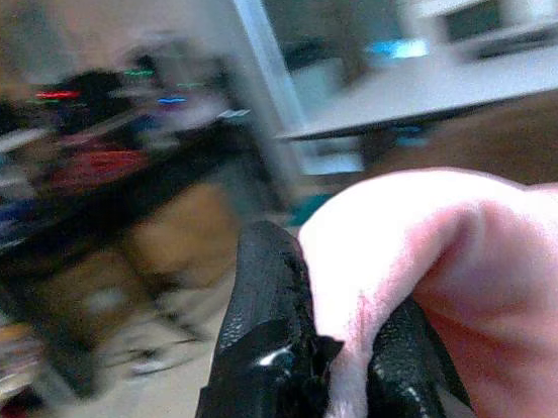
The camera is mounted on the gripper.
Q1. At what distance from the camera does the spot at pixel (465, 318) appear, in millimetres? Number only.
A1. 83

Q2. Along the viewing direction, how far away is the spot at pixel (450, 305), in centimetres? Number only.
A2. 8.0

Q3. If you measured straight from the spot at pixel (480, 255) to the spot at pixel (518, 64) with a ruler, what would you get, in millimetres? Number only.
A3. 939

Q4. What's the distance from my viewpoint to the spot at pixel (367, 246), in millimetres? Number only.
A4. 66

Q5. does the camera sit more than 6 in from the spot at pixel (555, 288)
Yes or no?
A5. no

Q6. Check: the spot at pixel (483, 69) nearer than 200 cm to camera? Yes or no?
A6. yes

